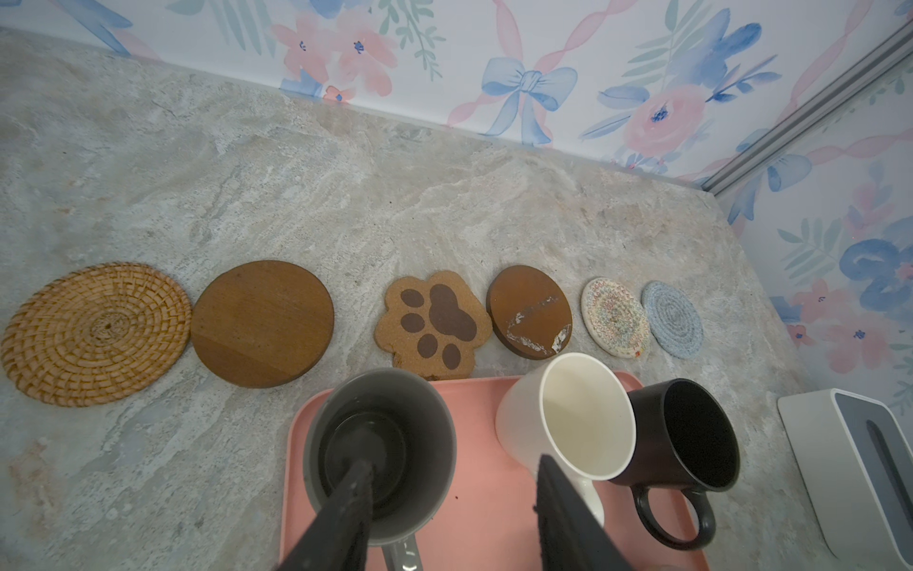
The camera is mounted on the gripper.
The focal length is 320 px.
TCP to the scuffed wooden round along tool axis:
244 mm.
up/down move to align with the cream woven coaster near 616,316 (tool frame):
122 mm down.
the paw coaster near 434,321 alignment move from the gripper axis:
16 mm left, 86 mm down.
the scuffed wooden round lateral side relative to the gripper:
Right.
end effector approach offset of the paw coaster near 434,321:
215 mm.
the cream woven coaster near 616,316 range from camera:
404 mm.
